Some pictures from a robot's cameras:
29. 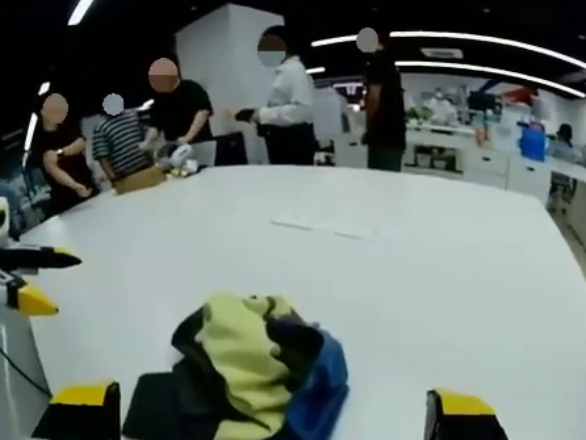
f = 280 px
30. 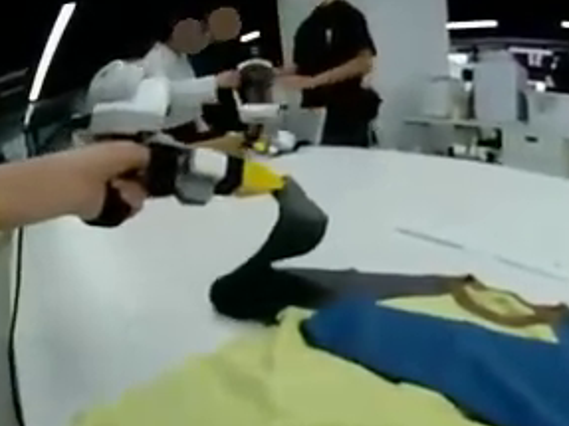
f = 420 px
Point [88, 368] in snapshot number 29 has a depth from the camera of 267mm.
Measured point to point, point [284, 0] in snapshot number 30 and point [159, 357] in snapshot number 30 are 3581mm apart.
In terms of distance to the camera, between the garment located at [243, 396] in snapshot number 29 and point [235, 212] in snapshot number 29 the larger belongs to point [235, 212] in snapshot number 29.
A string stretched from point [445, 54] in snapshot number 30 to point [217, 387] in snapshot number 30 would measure 3585mm.
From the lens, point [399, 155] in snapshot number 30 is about 1321mm away.
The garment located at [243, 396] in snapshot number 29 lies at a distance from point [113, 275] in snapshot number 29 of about 481mm.
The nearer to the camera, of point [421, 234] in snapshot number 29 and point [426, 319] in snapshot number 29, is point [426, 319] in snapshot number 29.
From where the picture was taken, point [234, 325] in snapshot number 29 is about 229mm away.
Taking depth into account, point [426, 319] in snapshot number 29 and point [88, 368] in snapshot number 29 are 468mm apart.
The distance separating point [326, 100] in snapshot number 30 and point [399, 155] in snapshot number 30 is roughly 535mm.
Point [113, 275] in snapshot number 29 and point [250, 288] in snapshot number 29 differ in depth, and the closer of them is point [250, 288] in snapshot number 29.
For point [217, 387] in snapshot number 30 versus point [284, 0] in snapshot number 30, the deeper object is point [284, 0] in snapshot number 30.
